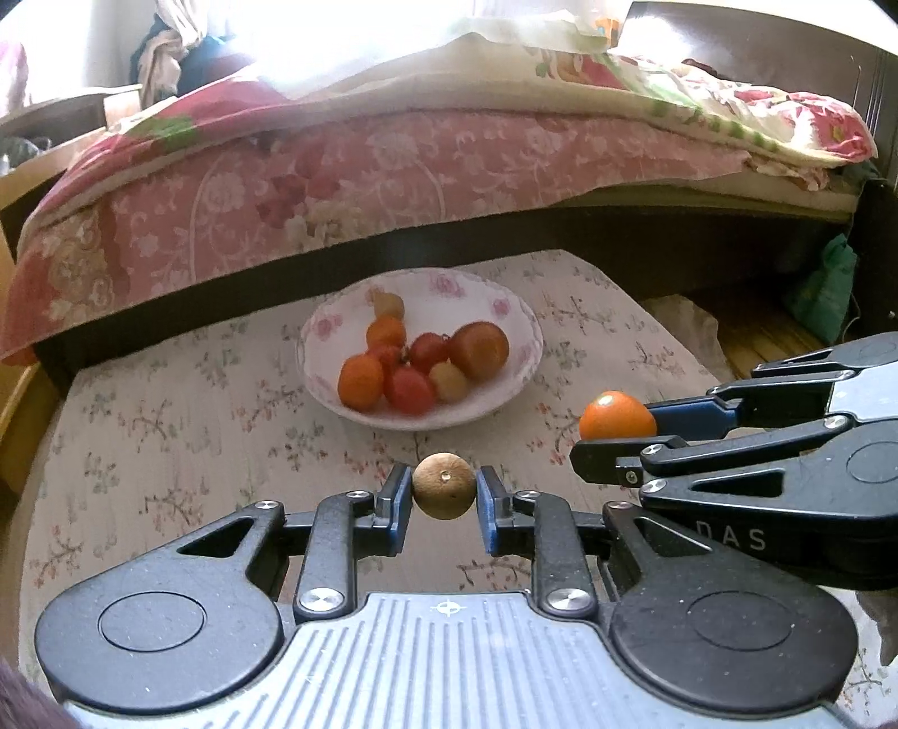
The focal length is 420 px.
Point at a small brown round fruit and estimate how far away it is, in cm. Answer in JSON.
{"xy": [444, 494], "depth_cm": 14.3}
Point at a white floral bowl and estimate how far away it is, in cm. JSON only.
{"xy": [522, 337], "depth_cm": 31.9}
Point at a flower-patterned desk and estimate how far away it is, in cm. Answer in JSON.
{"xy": [186, 415], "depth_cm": 28.9}
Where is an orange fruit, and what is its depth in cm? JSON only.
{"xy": [616, 416], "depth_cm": 16.6}
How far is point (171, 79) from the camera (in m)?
1.525
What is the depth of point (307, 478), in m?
0.257
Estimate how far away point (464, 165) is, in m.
0.380
